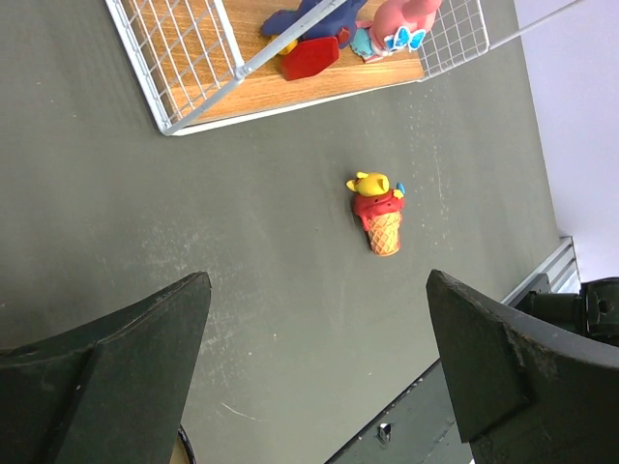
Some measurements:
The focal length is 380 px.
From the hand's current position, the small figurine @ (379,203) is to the right.
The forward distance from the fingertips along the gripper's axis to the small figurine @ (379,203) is 12.4 centimeters.
